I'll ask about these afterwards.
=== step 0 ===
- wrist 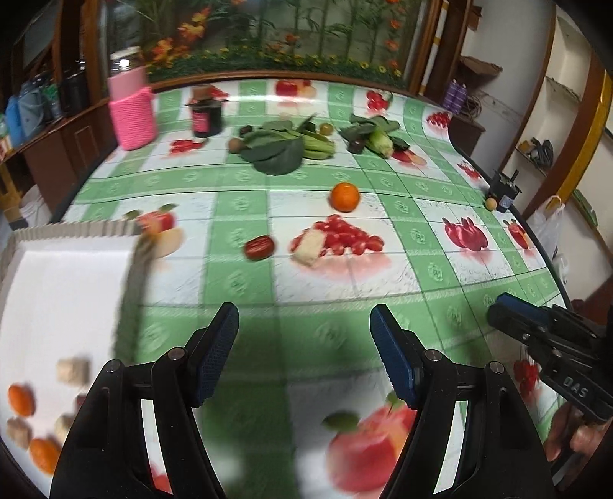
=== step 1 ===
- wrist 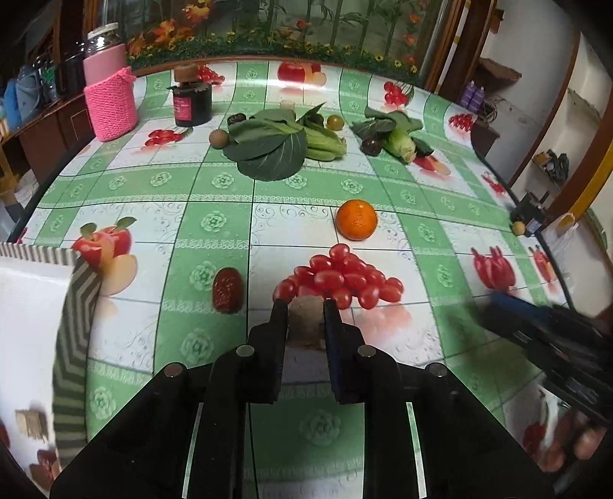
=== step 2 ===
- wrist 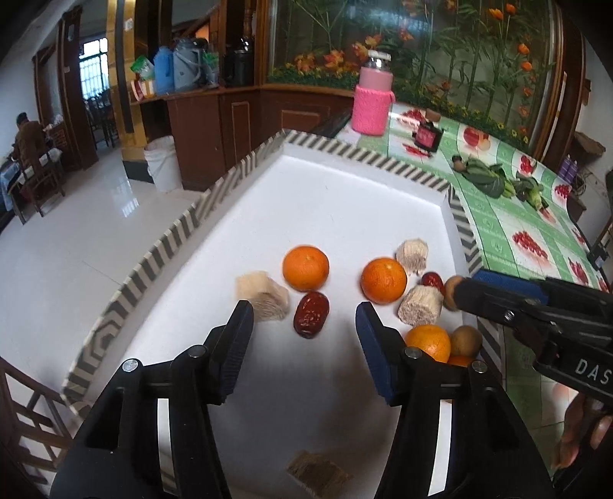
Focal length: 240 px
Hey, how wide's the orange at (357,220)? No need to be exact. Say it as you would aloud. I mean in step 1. Three centimetres
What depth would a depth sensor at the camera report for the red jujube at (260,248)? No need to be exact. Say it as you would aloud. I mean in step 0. Nineteen centimetres
